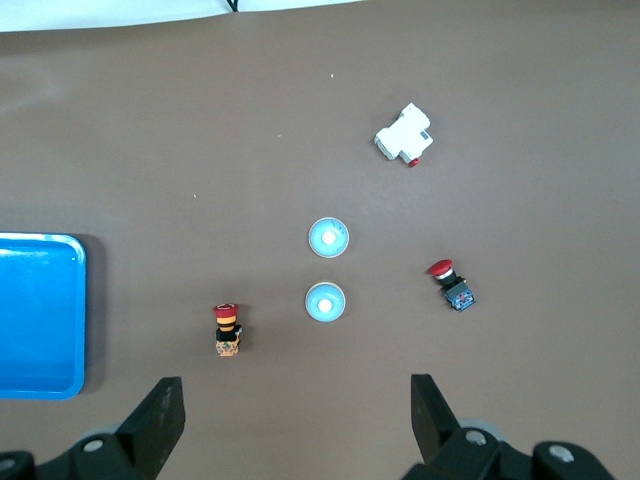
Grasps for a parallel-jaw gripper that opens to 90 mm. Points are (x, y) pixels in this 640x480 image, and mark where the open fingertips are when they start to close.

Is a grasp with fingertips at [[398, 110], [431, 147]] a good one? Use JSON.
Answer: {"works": true}

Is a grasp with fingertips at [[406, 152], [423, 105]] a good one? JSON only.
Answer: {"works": false, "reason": "finger_hits_object"}

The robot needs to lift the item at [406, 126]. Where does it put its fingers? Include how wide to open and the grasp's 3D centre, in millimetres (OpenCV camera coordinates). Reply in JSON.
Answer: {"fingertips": [[386, 122], [425, 157]], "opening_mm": 81, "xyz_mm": [132, -160, 609]}

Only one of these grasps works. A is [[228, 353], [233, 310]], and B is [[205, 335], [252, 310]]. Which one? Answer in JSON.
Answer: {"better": "B", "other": "finger_hits_object"}

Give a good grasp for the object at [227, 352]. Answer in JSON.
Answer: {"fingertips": [[213, 328], [248, 327]]}

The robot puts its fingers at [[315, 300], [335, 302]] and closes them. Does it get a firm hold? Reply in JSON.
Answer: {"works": false, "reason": "too_narrow"}

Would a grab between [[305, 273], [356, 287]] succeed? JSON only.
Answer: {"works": false, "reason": "slips"}

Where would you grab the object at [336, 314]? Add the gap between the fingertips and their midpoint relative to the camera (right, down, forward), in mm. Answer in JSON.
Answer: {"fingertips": [[300, 300], [350, 302]], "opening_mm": 80, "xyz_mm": [5, 96, 622]}

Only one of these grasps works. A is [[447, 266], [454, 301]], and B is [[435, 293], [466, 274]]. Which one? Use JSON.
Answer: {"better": "B", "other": "too_narrow"}

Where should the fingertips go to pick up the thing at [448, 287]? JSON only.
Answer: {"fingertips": [[435, 293], [466, 274]]}

